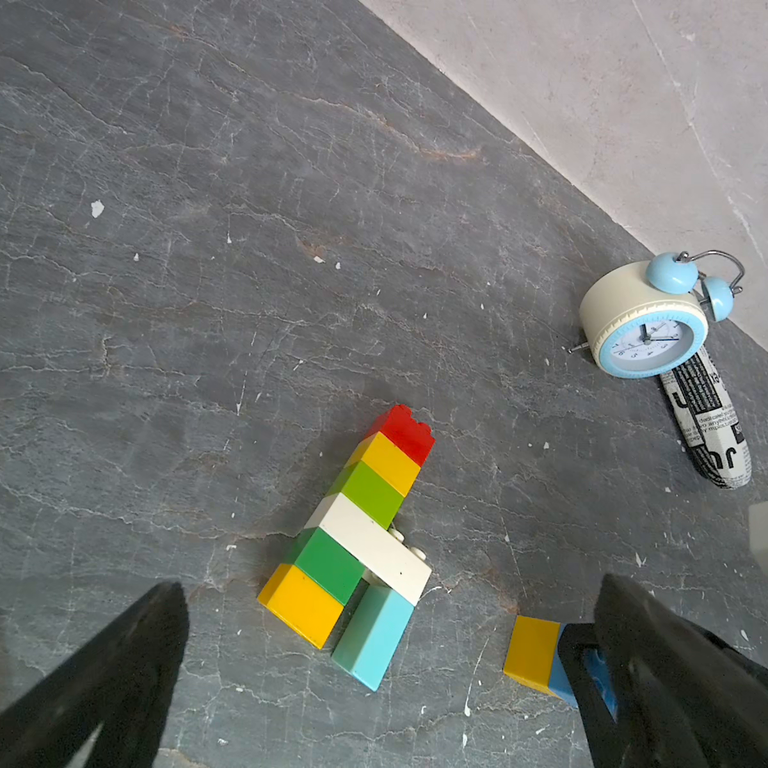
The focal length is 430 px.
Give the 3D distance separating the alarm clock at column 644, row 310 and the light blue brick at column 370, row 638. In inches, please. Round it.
11 in
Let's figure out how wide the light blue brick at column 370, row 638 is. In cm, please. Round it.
3 cm
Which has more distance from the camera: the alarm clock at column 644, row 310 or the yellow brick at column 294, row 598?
The alarm clock
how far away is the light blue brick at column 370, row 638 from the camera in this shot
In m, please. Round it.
0.20 m
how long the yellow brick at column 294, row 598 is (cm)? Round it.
4 cm
